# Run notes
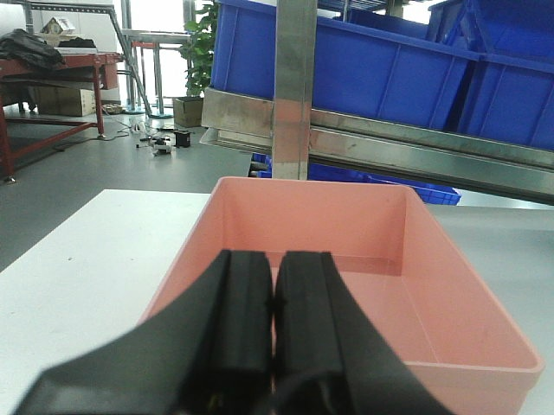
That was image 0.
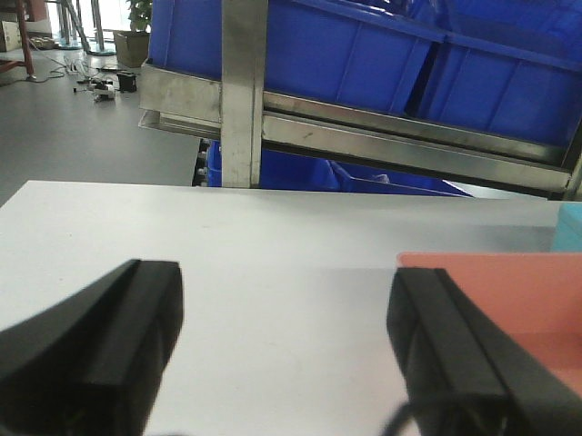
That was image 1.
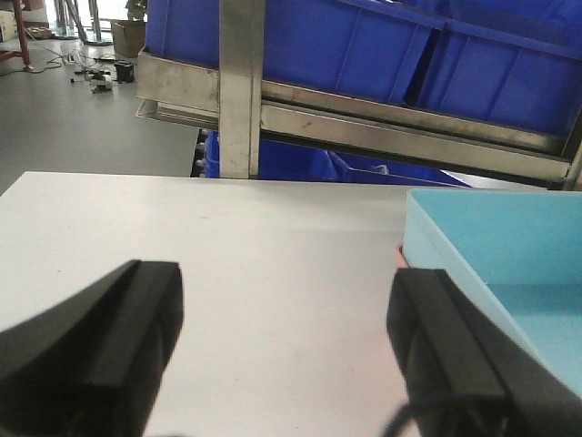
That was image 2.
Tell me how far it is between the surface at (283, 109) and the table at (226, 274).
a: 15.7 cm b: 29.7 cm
b
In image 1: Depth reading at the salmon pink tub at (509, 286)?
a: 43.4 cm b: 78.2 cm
a
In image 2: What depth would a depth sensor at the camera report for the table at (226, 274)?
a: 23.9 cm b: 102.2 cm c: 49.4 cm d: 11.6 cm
c
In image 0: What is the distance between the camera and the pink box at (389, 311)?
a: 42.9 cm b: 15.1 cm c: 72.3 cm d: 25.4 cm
a
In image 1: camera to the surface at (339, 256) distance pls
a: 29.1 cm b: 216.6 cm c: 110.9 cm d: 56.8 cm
d
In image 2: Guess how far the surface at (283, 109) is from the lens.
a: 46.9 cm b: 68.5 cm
b
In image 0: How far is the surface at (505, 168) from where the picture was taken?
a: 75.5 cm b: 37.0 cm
a
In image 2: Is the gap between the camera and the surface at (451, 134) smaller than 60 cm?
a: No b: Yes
a
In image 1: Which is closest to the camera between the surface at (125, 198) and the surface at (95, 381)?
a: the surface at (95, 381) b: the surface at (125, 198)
a
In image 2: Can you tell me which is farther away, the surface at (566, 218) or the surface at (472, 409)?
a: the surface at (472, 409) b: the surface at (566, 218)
b
